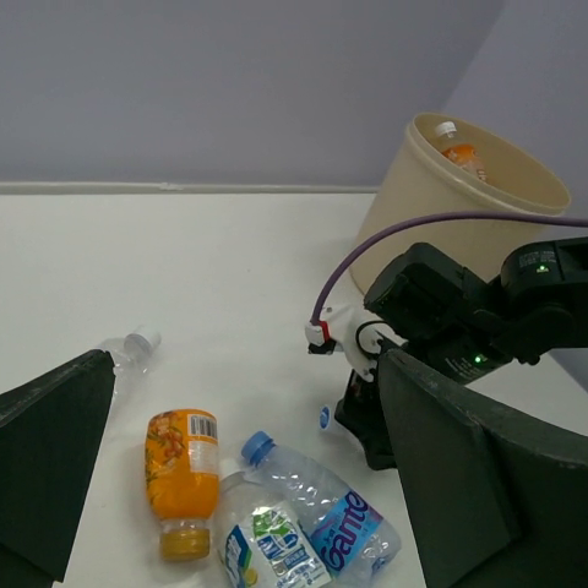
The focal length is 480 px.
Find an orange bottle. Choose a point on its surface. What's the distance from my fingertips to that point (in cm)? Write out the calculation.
Where the fingertips would meet: pixel (245, 353), depth ≈ 14.9 cm
Orange bottle: pixel (183, 471), depth ≈ 39.5 cm
Ahead = object depth - fingertip depth = 39.5 - 14.9 = 24.6 cm
Right of the fingertips ≈ -6.1 cm
Down from the fingertips ≈ 12.4 cm
Total distance = √(ahead² + right² + down²) = √(24.6² + (-6.1)² + 12.4²) = 28.2 cm
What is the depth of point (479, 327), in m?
0.362
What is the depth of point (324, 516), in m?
0.410
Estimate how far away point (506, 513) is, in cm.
7.5
